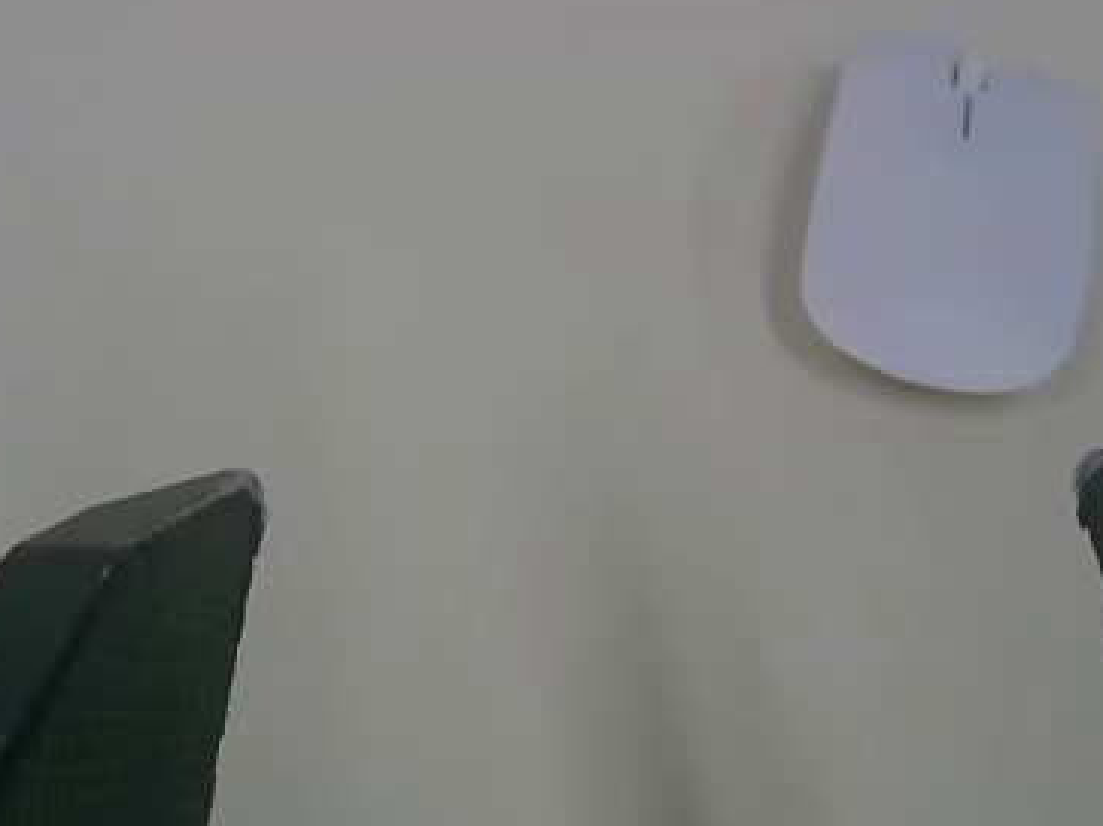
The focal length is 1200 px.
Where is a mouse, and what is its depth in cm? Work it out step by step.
Pixel: (952, 220)
Edges: (814, 191), (1091, 246)
Apparent span = √((1091 - 814)² + (246 - 191)²) = 282 px
Physical span ≈ 5.8 cm
Depth = focal length × physical span / apparent span = 1200 × 5.8 / 282 = 24.7 cm
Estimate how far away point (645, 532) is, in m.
0.20
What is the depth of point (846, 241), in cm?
24.5
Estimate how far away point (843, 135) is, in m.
0.27
